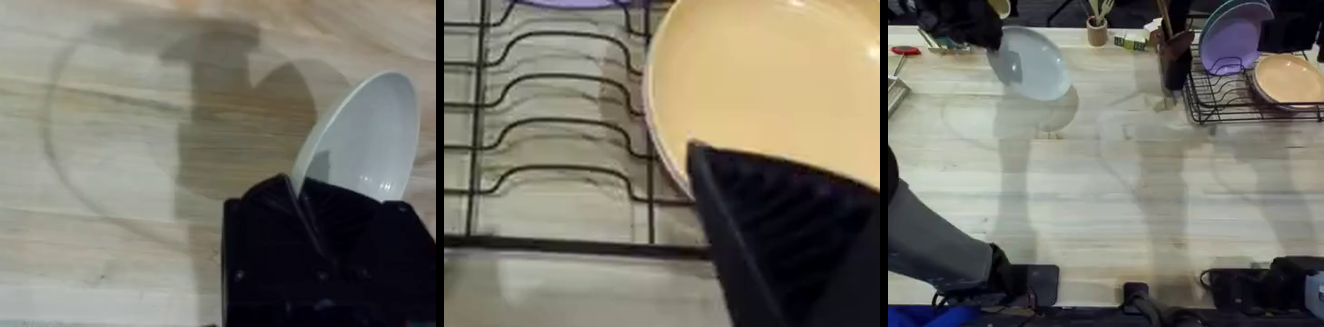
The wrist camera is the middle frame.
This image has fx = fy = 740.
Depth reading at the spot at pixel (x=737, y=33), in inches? 19.0 inches
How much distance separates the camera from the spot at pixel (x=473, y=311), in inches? 17.2 inches
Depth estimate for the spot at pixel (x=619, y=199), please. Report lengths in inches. 18.7 inches
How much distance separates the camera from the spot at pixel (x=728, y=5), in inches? 18.8 inches
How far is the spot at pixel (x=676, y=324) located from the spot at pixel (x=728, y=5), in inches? 7.8 inches
